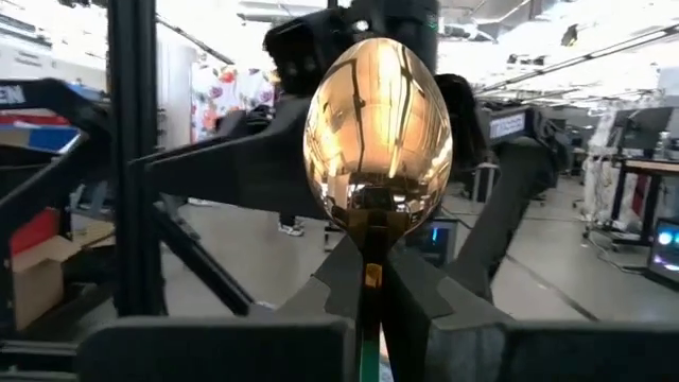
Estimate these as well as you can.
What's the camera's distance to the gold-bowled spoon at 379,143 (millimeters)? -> The estimated depth of the gold-bowled spoon at 379,143 from the camera is 85 mm.
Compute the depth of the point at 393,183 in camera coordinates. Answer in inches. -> The point at 393,183 is at a depth of 3 in.
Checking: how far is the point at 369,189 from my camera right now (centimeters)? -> From the lens, the point at 369,189 is about 8 cm away.
